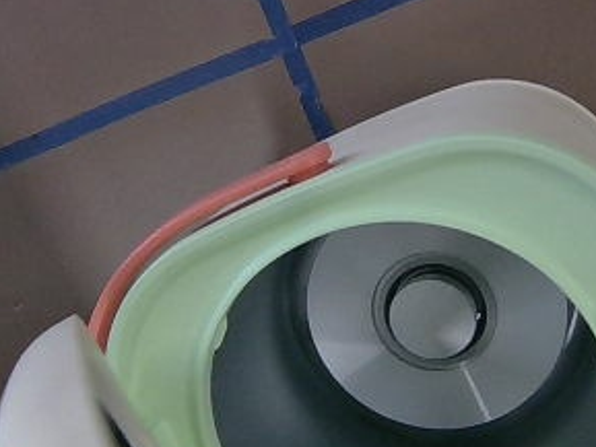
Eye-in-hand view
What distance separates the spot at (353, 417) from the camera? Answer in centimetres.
41.6 cm

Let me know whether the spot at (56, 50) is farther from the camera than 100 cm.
no

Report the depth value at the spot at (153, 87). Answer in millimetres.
460 mm

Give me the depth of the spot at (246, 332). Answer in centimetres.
37.4 cm

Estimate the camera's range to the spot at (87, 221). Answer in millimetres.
493 mm

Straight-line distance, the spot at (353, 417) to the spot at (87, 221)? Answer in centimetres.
17.3 cm

